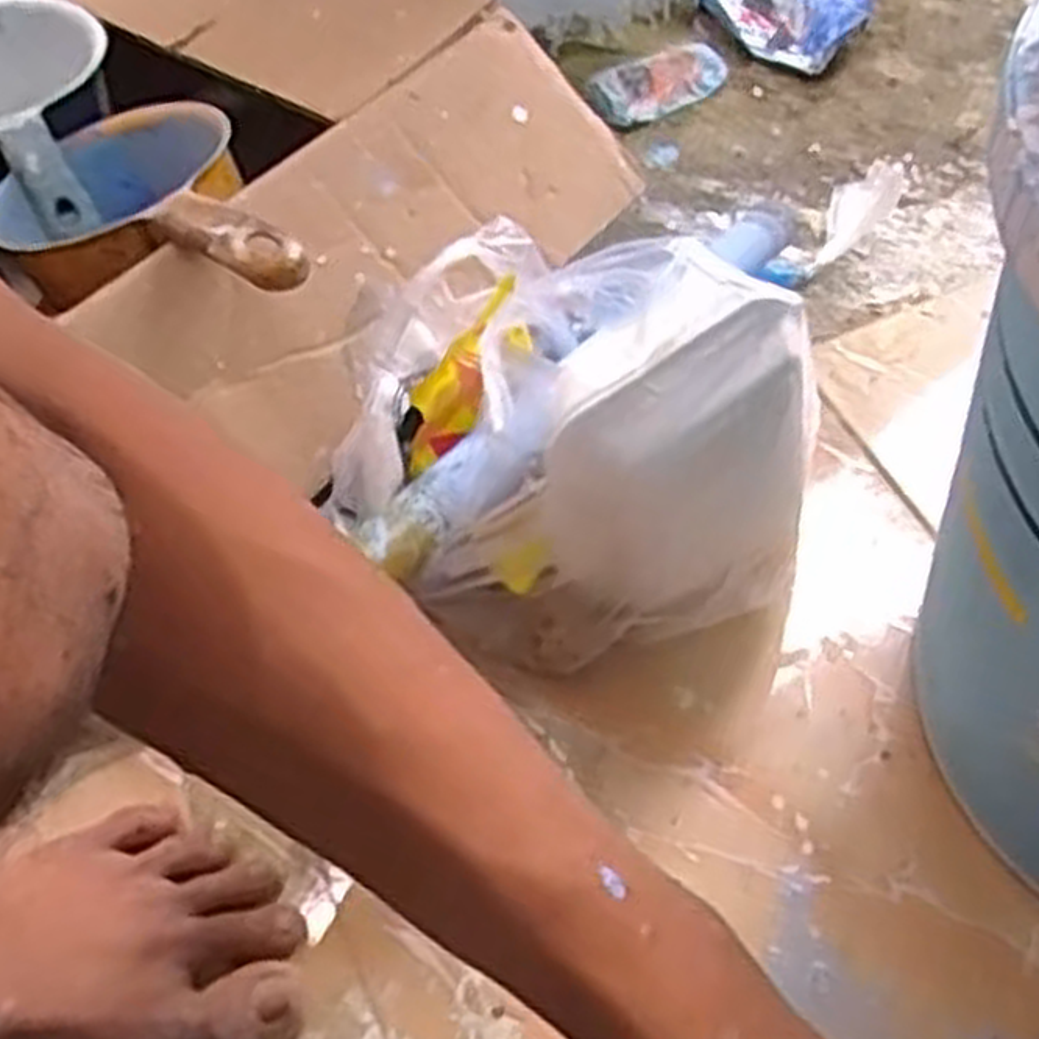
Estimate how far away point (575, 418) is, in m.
0.523
